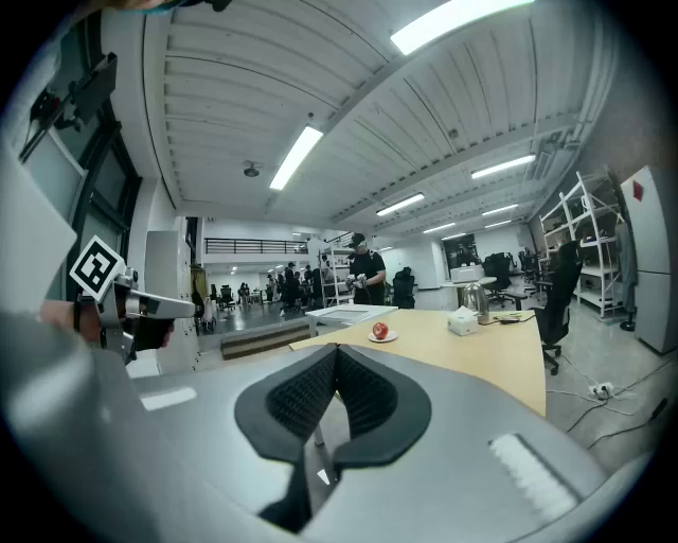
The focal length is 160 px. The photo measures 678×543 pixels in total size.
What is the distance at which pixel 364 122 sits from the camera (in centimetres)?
154.8

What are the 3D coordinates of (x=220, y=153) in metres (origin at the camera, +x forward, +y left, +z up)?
(1.588, 1.587, 1.493)

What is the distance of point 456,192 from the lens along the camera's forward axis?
3353mm

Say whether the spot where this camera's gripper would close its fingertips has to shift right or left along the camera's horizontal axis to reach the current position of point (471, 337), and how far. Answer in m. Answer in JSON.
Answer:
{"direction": "right", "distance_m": 0.584}

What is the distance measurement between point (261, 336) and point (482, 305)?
3.343m

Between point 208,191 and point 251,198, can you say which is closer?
point 208,191

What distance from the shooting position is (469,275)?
222.3 centimetres

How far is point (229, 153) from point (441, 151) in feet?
10.336

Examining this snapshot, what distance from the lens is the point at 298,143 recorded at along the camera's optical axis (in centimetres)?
139.7

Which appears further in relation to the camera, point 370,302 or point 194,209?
point 194,209

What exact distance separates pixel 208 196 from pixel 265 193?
1.143 metres

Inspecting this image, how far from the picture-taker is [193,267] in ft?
8.628

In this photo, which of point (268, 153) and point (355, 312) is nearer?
point (355, 312)

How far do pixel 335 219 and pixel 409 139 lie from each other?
288.9 centimetres

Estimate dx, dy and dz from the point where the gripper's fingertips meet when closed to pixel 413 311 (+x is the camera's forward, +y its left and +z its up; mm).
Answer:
(1084, -603, -321)

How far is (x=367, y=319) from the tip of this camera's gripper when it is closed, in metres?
1.144

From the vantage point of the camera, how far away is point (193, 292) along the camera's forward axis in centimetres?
253.1

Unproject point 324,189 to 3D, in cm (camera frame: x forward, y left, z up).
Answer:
(300.7, 29.4, 150.2)

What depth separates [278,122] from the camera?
138.7 centimetres

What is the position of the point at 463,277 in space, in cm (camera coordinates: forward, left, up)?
(228.8, -207.9, -21.2)

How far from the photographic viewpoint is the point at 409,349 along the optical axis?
600 millimetres

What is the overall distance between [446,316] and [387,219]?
4.375m

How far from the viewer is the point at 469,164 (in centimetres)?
225.3

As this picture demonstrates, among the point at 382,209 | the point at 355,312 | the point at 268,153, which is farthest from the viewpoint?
the point at 382,209

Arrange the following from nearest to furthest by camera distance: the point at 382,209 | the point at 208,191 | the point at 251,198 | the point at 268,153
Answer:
1. the point at 268,153
2. the point at 208,191
3. the point at 251,198
4. the point at 382,209

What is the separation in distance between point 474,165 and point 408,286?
2.788 m

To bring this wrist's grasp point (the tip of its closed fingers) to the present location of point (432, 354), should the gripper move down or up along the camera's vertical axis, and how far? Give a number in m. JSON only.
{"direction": "down", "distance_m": 0.291}
